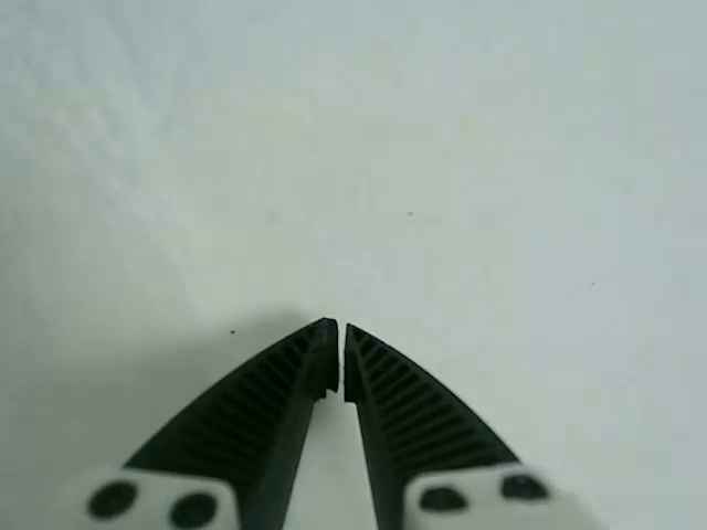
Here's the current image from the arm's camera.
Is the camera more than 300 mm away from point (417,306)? No
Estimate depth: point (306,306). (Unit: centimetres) 13.4 cm
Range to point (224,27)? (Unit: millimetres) 135 mm
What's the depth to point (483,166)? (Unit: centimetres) 14.2 cm
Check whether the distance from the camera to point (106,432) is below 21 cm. Yes
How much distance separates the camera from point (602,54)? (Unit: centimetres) 14.7 cm
